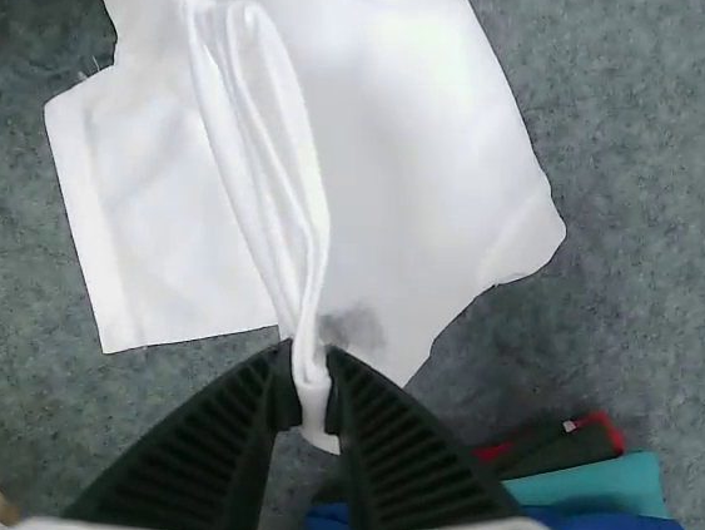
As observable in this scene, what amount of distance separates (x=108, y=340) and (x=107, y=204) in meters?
0.062

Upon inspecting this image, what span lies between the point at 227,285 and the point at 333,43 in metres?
0.117

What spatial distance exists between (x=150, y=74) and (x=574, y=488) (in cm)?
27.3

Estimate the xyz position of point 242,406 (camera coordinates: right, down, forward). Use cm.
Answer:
(-2.1, 2.7, 10.7)

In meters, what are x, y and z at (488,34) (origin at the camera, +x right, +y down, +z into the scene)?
(0.064, -0.108, 0.267)

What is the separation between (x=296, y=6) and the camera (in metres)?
0.227

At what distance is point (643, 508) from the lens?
284 mm

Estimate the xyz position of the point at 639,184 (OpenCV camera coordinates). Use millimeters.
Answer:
(153, -43, 304)

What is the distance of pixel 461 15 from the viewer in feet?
0.804

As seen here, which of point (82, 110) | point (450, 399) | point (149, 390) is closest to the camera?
point (82, 110)

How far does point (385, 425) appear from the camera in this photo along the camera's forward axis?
0.104 metres

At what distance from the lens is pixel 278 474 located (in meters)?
0.293

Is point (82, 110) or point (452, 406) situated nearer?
point (82, 110)

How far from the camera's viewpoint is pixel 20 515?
264 millimetres

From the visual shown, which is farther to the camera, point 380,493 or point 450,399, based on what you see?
point 450,399

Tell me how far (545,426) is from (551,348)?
4.2cm

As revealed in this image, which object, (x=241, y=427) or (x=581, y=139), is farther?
(x=581, y=139)

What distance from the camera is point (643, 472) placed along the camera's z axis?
28.7 centimetres

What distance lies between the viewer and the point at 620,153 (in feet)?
0.976

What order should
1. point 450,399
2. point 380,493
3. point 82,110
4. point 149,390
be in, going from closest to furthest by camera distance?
point 380,493 < point 82,110 < point 149,390 < point 450,399

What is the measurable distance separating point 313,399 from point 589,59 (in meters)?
0.242

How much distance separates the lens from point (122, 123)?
239 mm

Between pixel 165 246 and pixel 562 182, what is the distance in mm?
200
